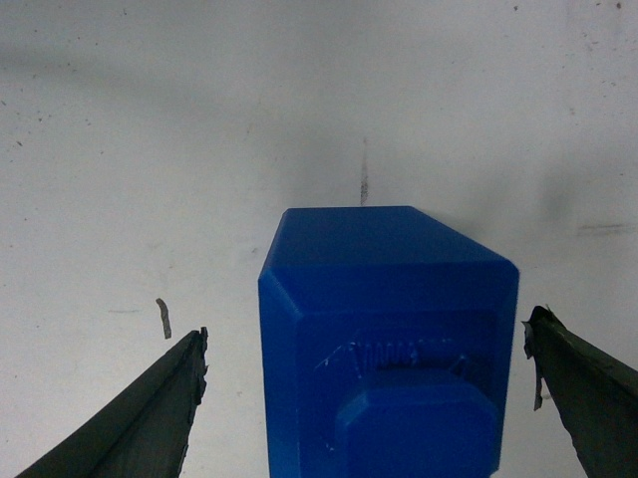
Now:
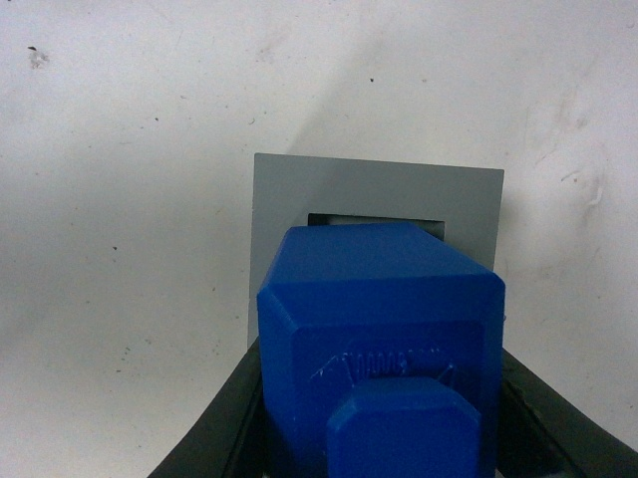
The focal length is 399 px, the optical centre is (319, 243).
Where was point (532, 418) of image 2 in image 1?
on the gripper
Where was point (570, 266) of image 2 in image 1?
out of view
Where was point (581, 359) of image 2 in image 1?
out of view
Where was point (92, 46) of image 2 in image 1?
out of view
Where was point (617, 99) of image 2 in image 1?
out of view
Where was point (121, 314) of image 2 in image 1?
out of view
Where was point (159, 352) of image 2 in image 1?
out of view
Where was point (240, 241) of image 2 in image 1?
out of view
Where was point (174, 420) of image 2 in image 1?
[82, 84]
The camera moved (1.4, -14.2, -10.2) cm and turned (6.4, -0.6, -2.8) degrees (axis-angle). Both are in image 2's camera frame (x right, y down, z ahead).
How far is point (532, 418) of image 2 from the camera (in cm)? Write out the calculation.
Match in image 1: it moves with the camera, so can't triangulate
Estimated depth ≈ 6.7 cm
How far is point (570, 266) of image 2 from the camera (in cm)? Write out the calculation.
Match in image 1: out of view, so can't triangulate
Estimated depth ≈ 23.0 cm
